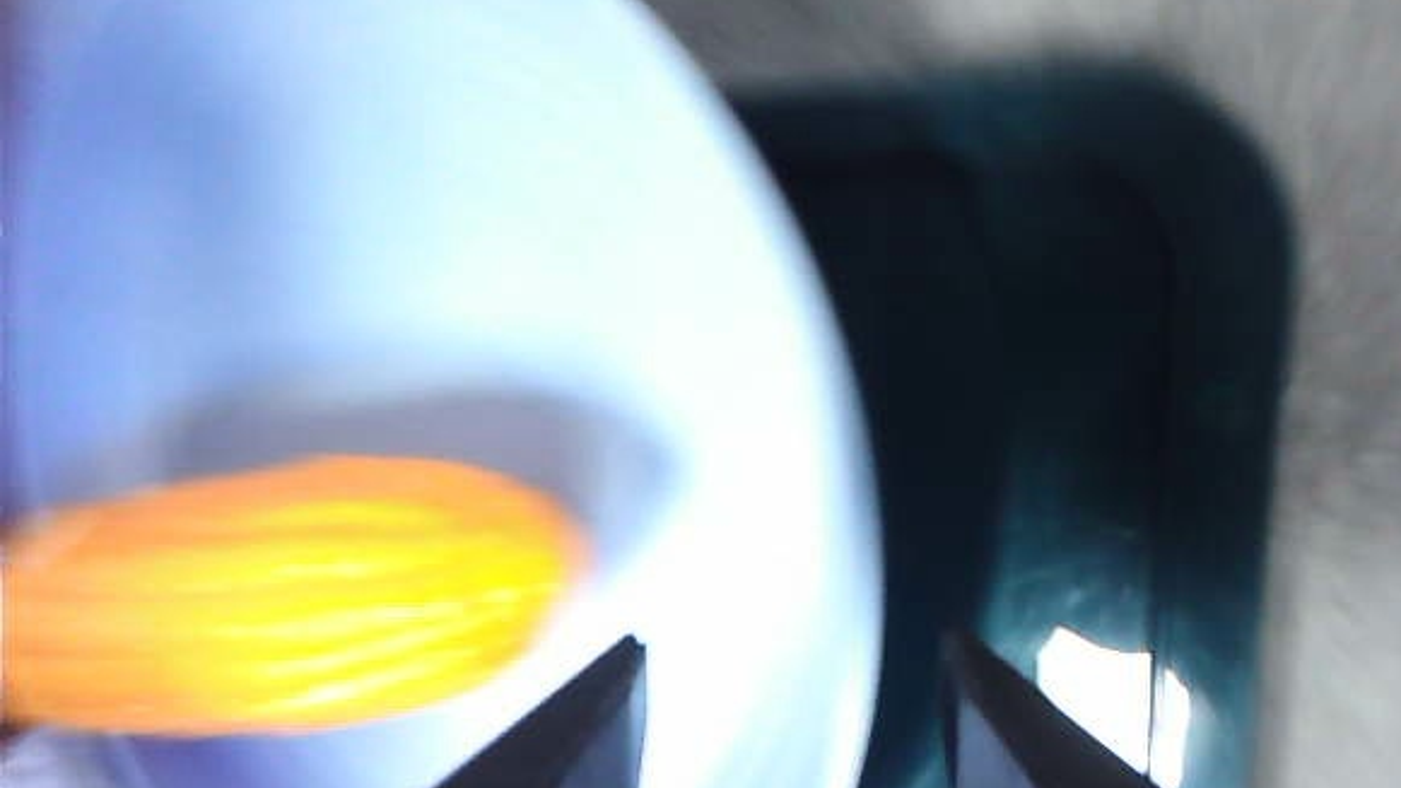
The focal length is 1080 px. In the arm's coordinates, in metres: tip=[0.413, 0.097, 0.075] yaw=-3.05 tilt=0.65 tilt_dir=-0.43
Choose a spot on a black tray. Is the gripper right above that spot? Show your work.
Black tray: pixel (1052, 254)
Spot straight below the gripper: (956, 595)
Offset right in the picture ≈ 0.014 m
Offset up in the picture ≈ 0.049 m
Picture right, in the arm's axes = (cos(yaw), sin(yaw)) = (cos(-3.05), sin(-3.05)) = (-0.996, -0.091)
Picture up, in the arm's axes = (-sin(yaw), cos(yaw)) = (0.091, -0.996)
Move = offset right · picture right + offset up · picture up = 0.014 · (-0.996, -0.091) + 0.049 · (0.091, -0.996) = (-0.009, -0.050) m
Target = tip + move = (0.413, 0.097) + (-0.009, -0.050) = (0.404, 0.047) m
Distance to move = √((-0.009)² + (-0.050)²) = 0.051 m
Lined up (within 0.02 m)? 0.051 ≥ 0.02, so no
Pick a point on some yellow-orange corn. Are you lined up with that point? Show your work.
Yellow-orange corn: pixel (324, 591)
Spot straight below the gripper: (956, 595)
Offset right in the picture ≈ -0.085 m
Offset up in the picture ≈ -0.003 m
Picture right, in the arm's axes = (cos(yaw), sin(yaw)) = (cos(-3.05), sin(-3.05)) = (-0.996, -0.091)
Picture up, in the arm's axes = (-sin(yaw), cos(yaw)) = (0.091, -0.996)
Move = offset right · picture right + offset up · picture up = -0.085 · (-0.996, -0.091) + (-0.003) · (0.091, -0.996) = (0.084, 0.011) m
Target = tip + move = (0.413, 0.097) + (0.084, 0.011) = (0.497, 0.108) m
Distance to move = √(0.084² + 0.011²) = 0.085 m
Lined up (within 0.02 m)? 0.085 ≥ 0.02, so no
